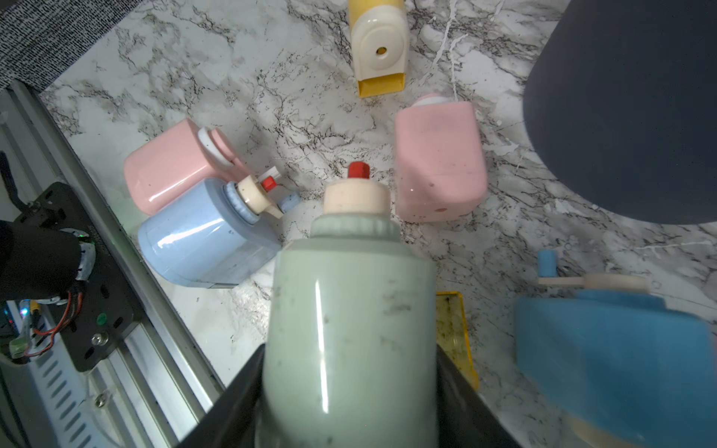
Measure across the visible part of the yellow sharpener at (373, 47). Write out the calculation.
Actual size ≈ 4.6 cm
Edge pixels: (351, 49), (408, 44)
Apparent size = √((408 - 351)² + (49 - 44)²) = 57 px
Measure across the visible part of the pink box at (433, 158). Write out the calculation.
Actual size ≈ 5.4 cm
Edge pixels: (394, 159), (483, 157)
Apparent size = √((483 - 394)² + (159 - 157)²) = 89 px
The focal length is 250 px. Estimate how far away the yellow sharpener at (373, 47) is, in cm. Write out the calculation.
Depth = focal length × actual size / apparent size = 250 × 4.6 / 57 = 20.2 cm
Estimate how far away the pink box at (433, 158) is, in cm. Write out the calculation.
Depth = focal length × actual size / apparent size = 250 × 5.4 / 89 = 15.2 cm
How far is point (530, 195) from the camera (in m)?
0.220
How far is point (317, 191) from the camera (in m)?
0.250
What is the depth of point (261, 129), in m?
0.279
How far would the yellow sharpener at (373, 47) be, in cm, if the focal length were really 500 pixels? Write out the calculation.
Depth = focal length × actual size / apparent size = 500 × 4.6 / 57 = 40.4 cm
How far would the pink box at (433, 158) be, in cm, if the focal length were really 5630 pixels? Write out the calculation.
Depth = focal length × actual size / apparent size = 5630 × 5.4 / 89 = 341.6 cm
